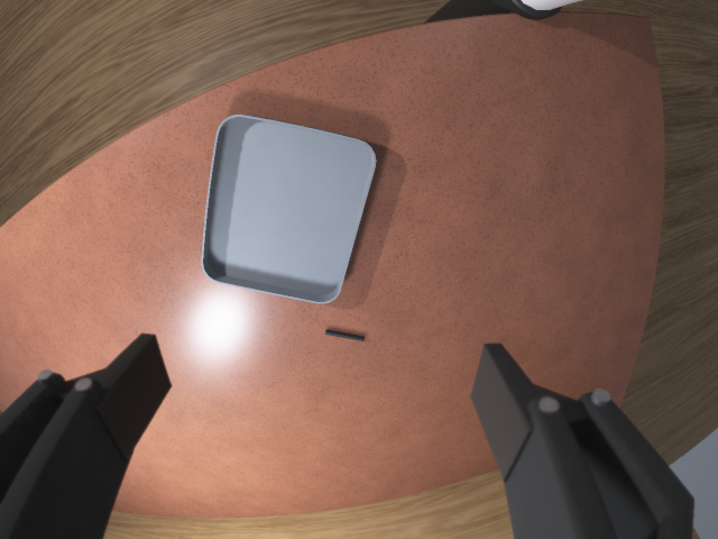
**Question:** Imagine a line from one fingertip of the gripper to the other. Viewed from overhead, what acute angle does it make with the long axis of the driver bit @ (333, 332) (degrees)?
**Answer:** 14

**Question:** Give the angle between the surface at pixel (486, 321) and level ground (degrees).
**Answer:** 0

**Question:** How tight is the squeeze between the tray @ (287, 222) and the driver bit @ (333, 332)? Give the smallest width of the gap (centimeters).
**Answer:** 5

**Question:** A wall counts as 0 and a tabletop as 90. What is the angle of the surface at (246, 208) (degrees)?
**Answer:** 90

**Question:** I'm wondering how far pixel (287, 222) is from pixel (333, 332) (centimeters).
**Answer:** 17

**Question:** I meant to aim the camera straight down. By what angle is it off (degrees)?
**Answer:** 27

